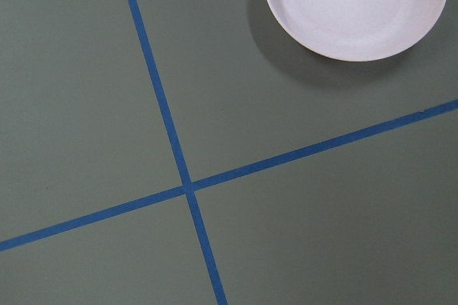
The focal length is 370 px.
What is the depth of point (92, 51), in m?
0.431
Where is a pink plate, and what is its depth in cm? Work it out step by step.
Location: (350, 7)
Edges: (271, 8), (442, 8)
Size in the image = 442 − 271 = 171 px
Actual size ≈ 18.1 cm
Depth = focal length × actual size / size in the image = 370 × 18.1 / 171 = 39.2 cm
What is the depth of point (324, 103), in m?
0.410
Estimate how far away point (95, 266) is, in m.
0.404
